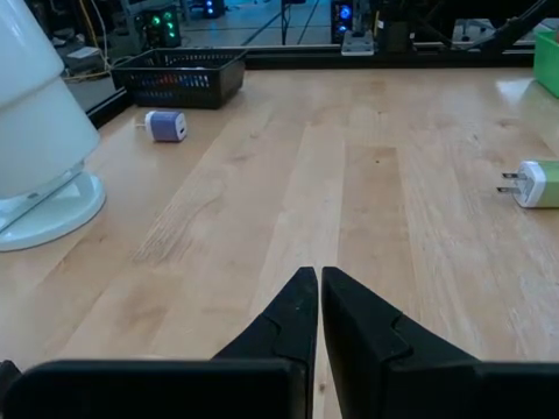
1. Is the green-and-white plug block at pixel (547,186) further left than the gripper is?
no
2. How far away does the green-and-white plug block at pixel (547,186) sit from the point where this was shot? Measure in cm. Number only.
25
